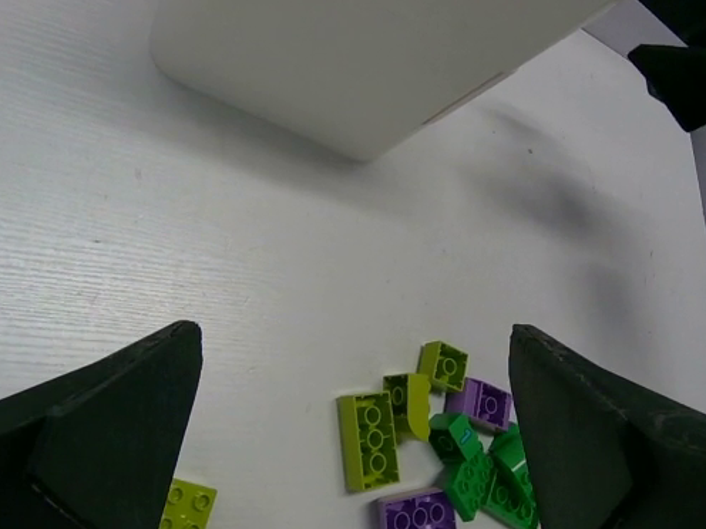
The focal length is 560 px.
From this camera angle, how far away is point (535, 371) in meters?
0.122

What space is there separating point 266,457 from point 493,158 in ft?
1.180

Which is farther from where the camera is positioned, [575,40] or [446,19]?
[575,40]

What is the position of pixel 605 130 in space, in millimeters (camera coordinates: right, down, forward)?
(319, -170, 693)

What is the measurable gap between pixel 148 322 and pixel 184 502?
10.7cm

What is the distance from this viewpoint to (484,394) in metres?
0.462

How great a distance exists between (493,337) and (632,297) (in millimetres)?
247

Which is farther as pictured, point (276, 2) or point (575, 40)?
point (575, 40)

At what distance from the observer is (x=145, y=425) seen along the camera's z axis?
11.6cm

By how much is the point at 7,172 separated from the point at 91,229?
5.3 centimetres

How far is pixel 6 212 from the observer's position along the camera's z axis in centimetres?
31.3

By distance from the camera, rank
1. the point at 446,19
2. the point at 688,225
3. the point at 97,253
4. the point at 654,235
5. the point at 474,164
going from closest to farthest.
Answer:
the point at 446,19, the point at 97,253, the point at 474,164, the point at 654,235, the point at 688,225

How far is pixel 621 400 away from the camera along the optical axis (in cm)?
8.9

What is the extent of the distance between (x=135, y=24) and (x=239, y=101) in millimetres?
84

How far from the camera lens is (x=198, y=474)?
0.336 meters

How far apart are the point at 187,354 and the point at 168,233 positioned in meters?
0.235

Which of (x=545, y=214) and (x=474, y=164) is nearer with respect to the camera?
(x=474, y=164)

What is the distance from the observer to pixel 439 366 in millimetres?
436

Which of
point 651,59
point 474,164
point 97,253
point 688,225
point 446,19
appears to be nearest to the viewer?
point 446,19

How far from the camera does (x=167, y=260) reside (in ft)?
1.167

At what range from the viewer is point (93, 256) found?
13.09 inches

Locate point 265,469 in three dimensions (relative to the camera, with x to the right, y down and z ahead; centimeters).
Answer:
(-5.6, 13.2, 35.9)

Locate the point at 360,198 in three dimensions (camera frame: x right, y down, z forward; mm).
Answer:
(7, -53, 453)
